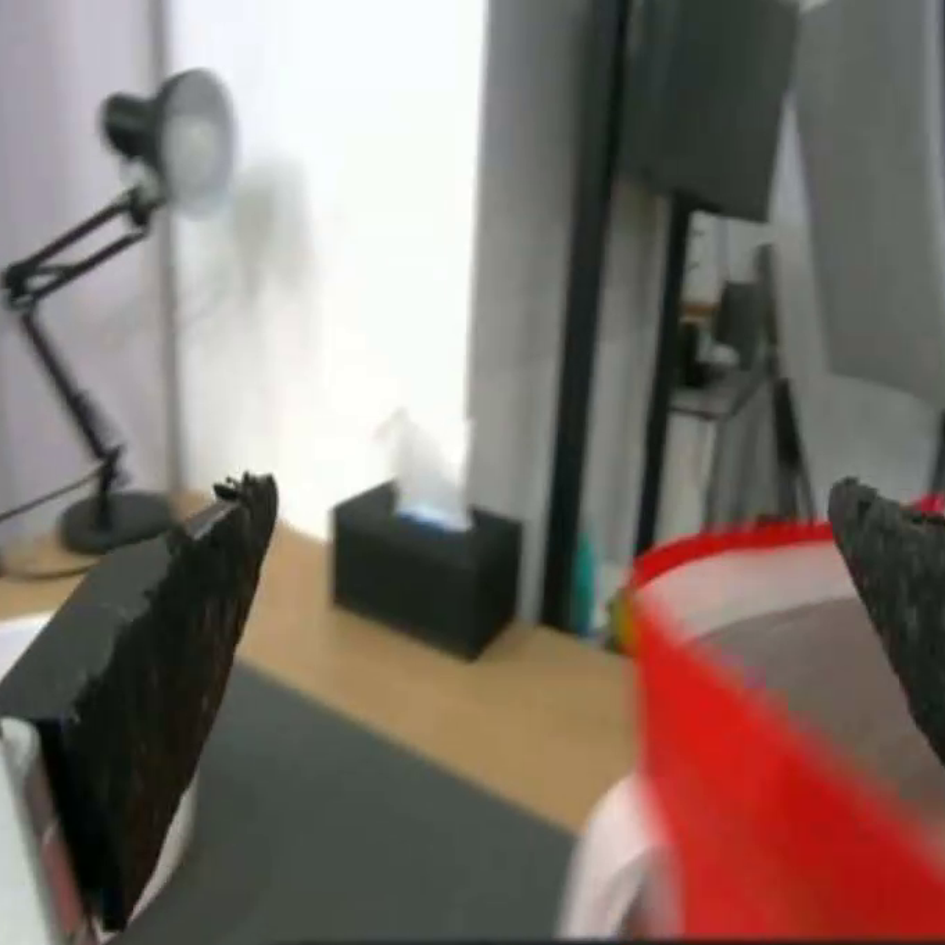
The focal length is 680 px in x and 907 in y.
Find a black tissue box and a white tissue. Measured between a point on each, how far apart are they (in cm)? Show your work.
Black tissue box: pixel (437, 584), depth ≈ 73.0 cm
White tissue: pixel (428, 441), depth ≈ 76.1 cm
Difference in the image plane ≈ 11.9 cm
Depth difference = 76.1 - 73.0 = 3.1 cm
Straight-line distance = sqrt(difference in the image plane^2 + depth difference^2) = sqrt(11.9^2 + 3.1^2) = 12.3 cm
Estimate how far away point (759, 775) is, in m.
0.146
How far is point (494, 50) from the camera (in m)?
0.754
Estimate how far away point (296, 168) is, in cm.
88.0
